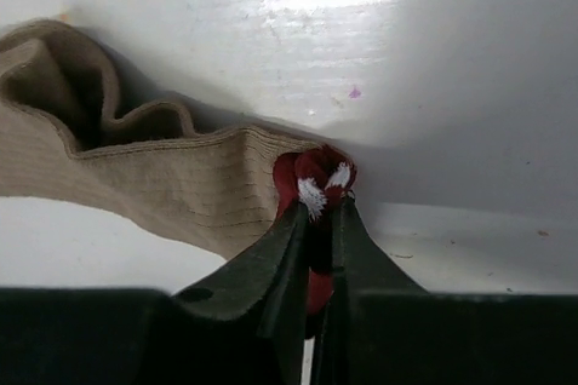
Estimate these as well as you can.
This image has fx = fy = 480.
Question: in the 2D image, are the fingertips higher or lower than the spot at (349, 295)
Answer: Higher.

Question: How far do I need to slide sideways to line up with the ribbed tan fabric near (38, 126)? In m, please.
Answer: Left by 0.101m.

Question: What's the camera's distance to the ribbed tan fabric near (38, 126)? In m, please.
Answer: 0.166m.

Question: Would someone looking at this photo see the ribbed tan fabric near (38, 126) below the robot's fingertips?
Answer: No.

